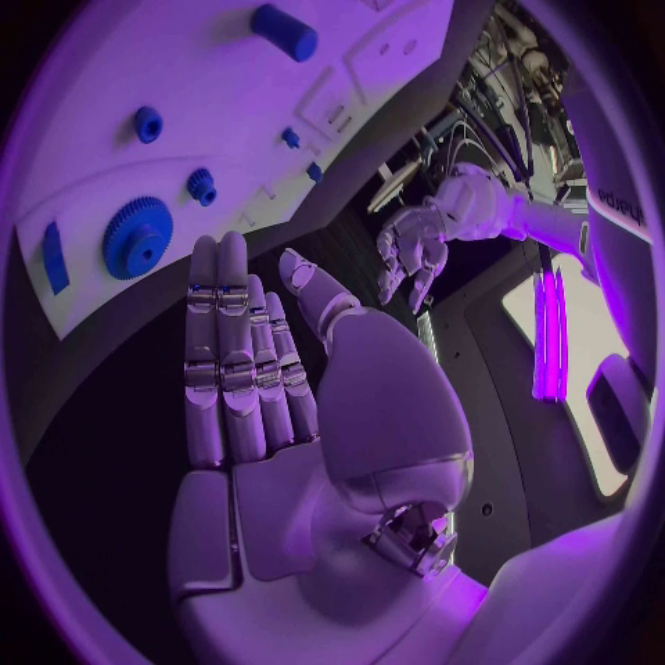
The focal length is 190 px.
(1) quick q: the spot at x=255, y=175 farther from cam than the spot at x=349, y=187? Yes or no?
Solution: no
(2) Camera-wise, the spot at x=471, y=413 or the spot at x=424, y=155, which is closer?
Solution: spot at x=424, y=155
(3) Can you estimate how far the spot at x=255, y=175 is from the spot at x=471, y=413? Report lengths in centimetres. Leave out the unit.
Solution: 204
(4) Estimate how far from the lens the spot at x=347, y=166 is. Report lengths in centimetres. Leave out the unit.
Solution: 37
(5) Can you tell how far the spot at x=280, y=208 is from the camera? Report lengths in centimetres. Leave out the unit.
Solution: 30
